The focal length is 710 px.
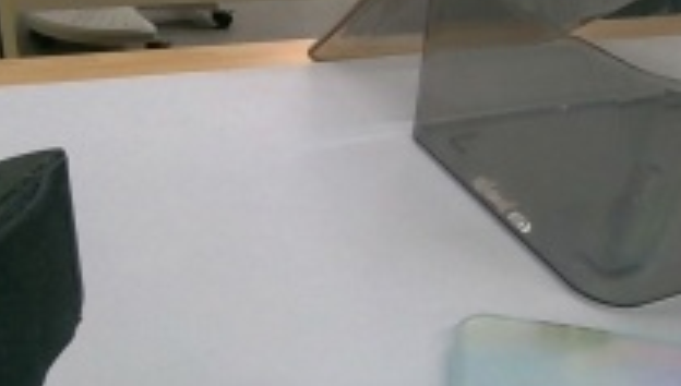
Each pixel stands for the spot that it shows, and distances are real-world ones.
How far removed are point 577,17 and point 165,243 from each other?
277 millimetres

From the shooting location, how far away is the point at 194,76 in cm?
44.1

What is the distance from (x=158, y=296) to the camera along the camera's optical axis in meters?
0.269

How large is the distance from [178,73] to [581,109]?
304mm

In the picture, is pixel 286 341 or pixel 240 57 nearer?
pixel 286 341

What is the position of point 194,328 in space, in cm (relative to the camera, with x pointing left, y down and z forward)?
(5.2, 4.8, 25.6)

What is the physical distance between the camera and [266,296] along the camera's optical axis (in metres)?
0.274

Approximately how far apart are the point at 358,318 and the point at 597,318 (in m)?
0.094

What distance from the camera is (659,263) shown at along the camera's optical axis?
27.7 cm

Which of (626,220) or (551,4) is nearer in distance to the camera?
(626,220)

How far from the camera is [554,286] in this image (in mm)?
293

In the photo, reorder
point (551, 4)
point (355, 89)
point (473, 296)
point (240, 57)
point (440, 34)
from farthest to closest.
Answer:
1. point (240, 57)
2. point (355, 89)
3. point (551, 4)
4. point (440, 34)
5. point (473, 296)

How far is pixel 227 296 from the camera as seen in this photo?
27.2 cm

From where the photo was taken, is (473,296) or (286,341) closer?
(286,341)

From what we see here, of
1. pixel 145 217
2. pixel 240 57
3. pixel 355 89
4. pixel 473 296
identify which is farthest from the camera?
pixel 240 57

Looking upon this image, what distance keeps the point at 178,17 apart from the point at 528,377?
82.28 inches

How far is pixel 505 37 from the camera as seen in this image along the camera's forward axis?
29.8cm

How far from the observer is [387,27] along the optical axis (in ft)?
1.430

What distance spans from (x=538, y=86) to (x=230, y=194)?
145 millimetres

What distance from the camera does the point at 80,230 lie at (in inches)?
11.80

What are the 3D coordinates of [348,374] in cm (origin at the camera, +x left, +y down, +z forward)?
(-0.3, 6.1, 24.5)

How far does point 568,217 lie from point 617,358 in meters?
0.057

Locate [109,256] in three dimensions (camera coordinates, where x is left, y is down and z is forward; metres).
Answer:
(0.092, 0.025, 0.286)
